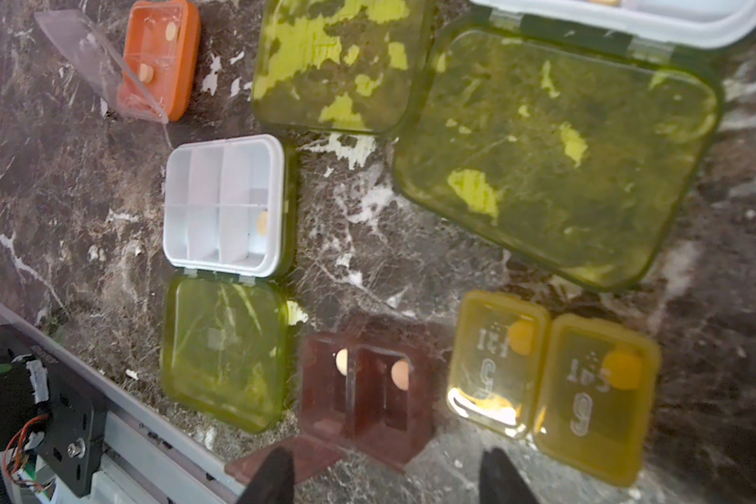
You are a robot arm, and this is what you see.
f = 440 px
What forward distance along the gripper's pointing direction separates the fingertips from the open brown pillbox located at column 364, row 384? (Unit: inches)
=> 3
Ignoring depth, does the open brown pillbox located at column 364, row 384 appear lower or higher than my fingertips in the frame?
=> Higher
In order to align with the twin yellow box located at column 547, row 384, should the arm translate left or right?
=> right
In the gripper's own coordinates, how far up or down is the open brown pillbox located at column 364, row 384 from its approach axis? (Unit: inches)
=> down: 2
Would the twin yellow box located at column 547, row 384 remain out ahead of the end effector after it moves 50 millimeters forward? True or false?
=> False
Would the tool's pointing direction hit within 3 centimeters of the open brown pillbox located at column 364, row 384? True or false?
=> False
